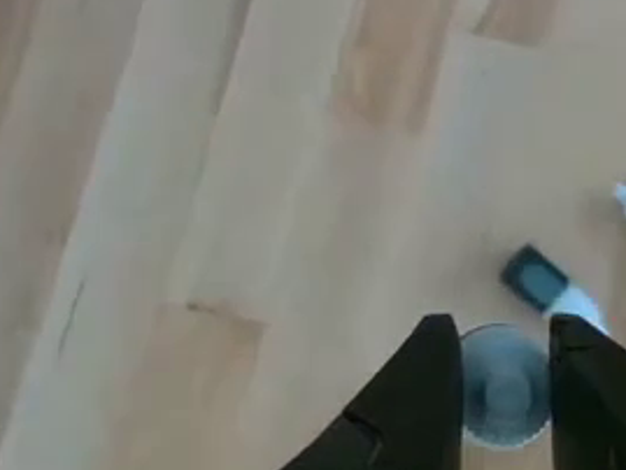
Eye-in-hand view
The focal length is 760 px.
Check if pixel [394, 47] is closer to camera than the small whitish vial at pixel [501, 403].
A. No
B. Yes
A.
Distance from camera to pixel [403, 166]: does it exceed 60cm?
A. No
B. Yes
A.
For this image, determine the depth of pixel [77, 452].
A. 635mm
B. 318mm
B.
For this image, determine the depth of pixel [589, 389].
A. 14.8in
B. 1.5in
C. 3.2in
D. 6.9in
C.
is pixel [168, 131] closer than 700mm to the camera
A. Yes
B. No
A.
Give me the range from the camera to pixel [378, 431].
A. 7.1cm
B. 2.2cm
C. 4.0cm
A.
